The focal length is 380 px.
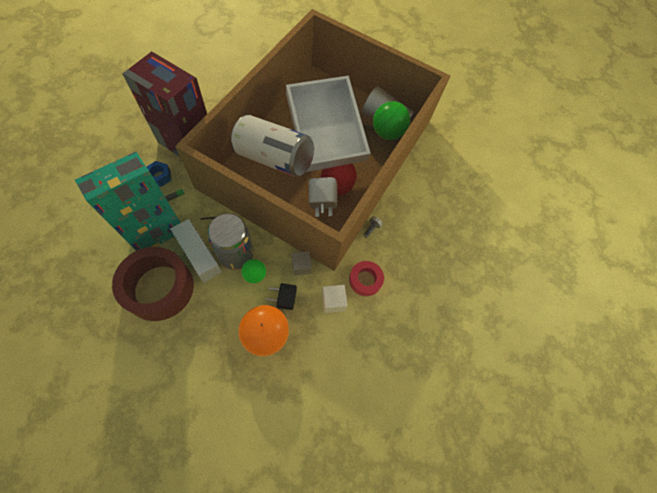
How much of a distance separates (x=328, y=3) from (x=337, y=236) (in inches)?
27.47

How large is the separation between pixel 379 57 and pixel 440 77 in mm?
125

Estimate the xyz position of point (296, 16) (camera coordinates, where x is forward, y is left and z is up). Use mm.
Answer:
(899, 77, 550)

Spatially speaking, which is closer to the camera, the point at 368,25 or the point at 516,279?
the point at 516,279

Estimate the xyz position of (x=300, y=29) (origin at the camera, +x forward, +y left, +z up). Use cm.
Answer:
(70.8, 5.3, 40.9)

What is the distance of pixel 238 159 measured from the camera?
0.720 m

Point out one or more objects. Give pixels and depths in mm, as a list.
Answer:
- can [273,145]: 566 mm
- box [130,201]: 516 mm
- nut [158,168]: 691 mm
- block [195,251]: 602 mm

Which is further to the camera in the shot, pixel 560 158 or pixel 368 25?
pixel 368 25

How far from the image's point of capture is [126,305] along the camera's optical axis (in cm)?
55.0

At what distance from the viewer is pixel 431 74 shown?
2.280ft

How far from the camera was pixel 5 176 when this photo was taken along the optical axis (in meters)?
0.671

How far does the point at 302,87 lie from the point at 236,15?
388mm

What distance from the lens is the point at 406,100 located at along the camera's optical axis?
2.534ft

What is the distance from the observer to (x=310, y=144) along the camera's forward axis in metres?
0.584

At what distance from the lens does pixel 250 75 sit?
2.140 feet

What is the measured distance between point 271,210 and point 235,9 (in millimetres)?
607

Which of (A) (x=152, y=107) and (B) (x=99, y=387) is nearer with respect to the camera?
(B) (x=99, y=387)

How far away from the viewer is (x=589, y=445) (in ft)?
1.865
